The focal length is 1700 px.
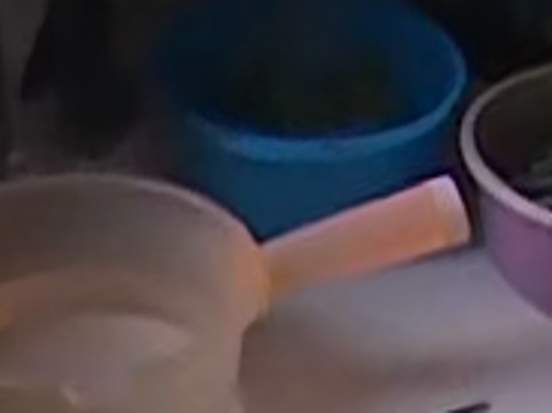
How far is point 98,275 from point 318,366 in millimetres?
138

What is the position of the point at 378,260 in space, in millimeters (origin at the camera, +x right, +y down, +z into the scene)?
(55, 29, 923)

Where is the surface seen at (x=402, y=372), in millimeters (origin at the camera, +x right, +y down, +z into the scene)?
(69, 91, 928)

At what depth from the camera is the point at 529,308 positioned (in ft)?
3.157

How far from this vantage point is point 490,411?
3.035 ft

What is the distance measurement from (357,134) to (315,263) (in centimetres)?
13.1

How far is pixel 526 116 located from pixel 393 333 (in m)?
0.187

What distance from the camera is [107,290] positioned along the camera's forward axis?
95.3 centimetres

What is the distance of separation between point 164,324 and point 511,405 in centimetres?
20.4

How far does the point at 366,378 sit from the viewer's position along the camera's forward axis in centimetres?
91.6

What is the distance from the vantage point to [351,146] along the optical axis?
3.262 ft

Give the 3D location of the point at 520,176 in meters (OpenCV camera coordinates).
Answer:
(0.143, -0.018, 0.992)

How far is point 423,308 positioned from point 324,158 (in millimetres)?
116

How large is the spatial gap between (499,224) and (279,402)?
0.173 meters

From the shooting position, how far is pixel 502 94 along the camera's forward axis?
1043 mm

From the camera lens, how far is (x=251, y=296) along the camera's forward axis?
86.6 cm

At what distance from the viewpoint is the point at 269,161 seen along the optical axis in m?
1.019

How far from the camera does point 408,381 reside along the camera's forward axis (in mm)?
928
